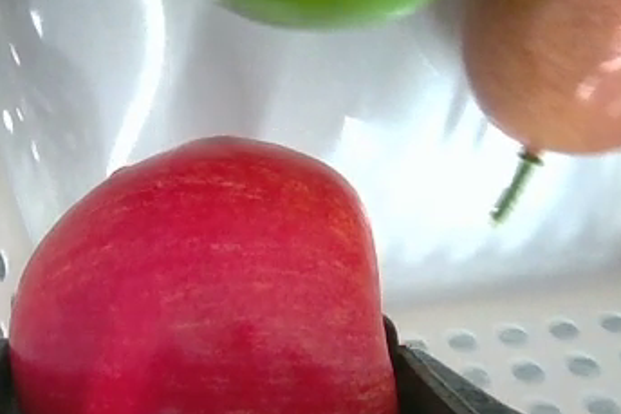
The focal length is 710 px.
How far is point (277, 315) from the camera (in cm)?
11.0
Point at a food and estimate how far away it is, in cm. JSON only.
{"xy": [203, 373], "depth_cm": 10.8}
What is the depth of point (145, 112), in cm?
20.3
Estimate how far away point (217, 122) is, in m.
0.203
